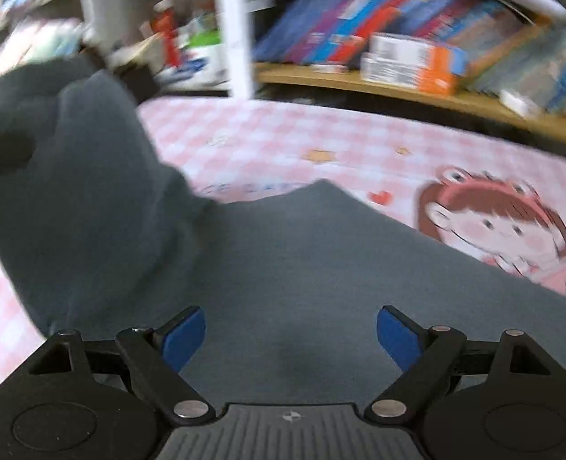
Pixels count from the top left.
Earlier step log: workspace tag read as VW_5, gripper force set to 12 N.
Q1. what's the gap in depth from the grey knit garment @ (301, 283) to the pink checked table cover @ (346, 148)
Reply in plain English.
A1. Depth-wise, the pink checked table cover @ (346, 148) exceeds the grey knit garment @ (301, 283) by 6.7 in.

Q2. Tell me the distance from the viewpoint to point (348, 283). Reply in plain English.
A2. In camera coordinates, point (348, 283) has a depth of 9.4 in.

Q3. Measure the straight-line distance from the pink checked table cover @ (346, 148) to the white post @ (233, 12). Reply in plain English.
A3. The pink checked table cover @ (346, 148) and the white post @ (233, 12) sit about 11.4 in from each other.

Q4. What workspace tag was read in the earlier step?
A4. VW_5

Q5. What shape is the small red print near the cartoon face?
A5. It's heart-shaped.

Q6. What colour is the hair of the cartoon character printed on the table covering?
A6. The cartoon character's hair is brown.

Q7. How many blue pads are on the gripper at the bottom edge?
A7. Two

